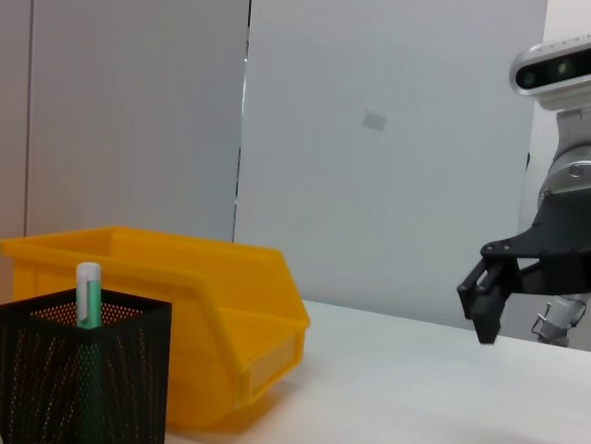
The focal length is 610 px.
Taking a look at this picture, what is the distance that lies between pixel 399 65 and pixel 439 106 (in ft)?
0.26

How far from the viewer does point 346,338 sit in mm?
710

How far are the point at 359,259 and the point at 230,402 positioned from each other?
18.62 inches

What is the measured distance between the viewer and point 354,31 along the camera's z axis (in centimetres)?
84.8

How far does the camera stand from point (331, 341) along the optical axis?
0.70 meters

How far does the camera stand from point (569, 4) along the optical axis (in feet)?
7.04

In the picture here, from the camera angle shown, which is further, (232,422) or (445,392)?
(445,392)

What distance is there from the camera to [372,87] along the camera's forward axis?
2.781ft

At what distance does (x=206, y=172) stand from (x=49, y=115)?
0.958 feet

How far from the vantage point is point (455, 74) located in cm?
81.6

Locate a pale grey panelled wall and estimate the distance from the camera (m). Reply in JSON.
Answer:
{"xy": [384, 137], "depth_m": 0.850}

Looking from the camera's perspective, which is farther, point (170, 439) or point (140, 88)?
point (140, 88)

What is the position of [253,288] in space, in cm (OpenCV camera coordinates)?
(-3.8, 6.1, 55.3)

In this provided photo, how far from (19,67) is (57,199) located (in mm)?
124

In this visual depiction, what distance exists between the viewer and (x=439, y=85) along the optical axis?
82.2 centimetres

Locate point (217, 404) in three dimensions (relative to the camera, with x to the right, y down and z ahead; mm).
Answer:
(-56, 130, 435)

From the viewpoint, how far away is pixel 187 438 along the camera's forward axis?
441mm

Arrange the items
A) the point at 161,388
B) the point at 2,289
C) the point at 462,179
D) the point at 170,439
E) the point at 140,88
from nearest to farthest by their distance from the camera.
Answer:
the point at 161,388, the point at 170,439, the point at 2,289, the point at 140,88, the point at 462,179
